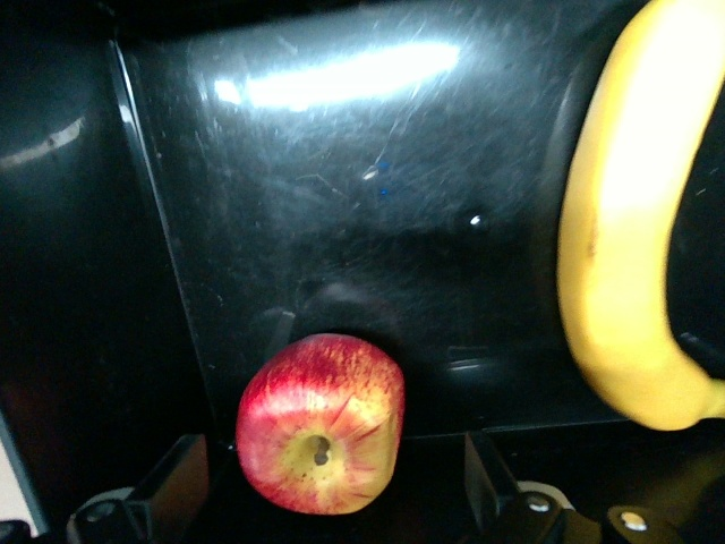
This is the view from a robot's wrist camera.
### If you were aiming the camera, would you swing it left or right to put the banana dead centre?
right

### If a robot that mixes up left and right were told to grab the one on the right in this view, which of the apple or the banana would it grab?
the apple

